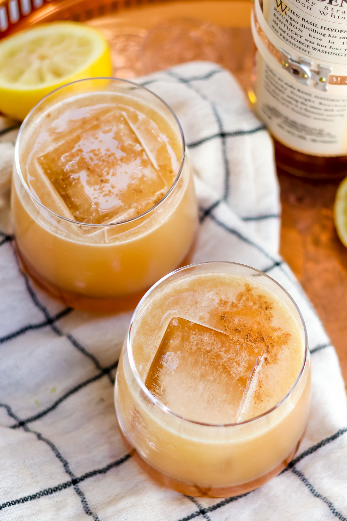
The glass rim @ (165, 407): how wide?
about 81 millimeters

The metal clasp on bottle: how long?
about 27 millimeters

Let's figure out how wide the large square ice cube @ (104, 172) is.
about 56 millimeters

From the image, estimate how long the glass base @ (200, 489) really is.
about 68 millimeters

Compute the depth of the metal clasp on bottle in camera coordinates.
about 493 millimeters

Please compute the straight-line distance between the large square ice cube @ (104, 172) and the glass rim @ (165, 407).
about 126 millimeters

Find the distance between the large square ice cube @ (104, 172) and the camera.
about 459 millimeters

